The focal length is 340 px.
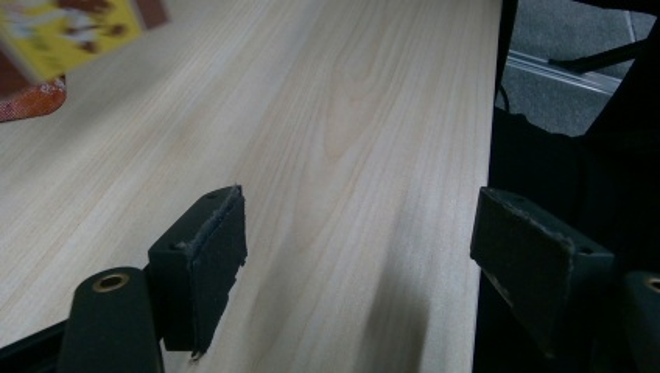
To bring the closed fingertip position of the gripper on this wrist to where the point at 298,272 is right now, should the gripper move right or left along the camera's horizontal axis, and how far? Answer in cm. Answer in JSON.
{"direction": "left", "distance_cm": 2.1}

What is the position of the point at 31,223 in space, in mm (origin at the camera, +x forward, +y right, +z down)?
(123, -109, 13)

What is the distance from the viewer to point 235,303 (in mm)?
116

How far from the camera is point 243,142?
0.488 ft

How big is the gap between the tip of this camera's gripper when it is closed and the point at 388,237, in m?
0.027

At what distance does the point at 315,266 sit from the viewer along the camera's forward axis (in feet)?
0.410

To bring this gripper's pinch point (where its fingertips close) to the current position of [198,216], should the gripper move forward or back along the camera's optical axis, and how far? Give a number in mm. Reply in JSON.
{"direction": "back", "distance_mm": 36}

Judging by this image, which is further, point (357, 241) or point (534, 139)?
point (534, 139)

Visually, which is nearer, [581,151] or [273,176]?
[273,176]

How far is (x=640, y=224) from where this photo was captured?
0.248m

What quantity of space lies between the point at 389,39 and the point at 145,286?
0.180 metres

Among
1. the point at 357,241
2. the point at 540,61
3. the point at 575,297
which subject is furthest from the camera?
the point at 540,61

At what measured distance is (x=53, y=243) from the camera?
4.72 inches

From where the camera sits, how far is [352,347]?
113 mm

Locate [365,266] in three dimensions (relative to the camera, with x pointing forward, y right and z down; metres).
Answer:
(0.127, 0.013, 0.030)

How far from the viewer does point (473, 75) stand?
0.606 feet

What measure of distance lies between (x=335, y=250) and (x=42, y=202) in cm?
11.2

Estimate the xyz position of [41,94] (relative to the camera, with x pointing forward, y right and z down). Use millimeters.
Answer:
(150, -129, -42)

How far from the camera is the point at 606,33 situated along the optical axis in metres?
1.304

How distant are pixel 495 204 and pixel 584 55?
1.524 meters

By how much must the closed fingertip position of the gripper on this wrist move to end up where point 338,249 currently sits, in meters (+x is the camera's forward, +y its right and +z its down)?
(0.016, -0.006, 0.016)

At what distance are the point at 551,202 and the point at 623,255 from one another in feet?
0.186

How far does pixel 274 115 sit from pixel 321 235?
62 millimetres

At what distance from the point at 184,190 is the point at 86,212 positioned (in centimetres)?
3.6

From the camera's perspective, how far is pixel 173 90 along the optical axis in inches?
6.28

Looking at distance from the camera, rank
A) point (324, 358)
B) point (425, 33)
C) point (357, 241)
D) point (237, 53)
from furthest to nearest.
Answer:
point (425, 33) → point (237, 53) → point (357, 241) → point (324, 358)

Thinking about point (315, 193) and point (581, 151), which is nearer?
point (315, 193)
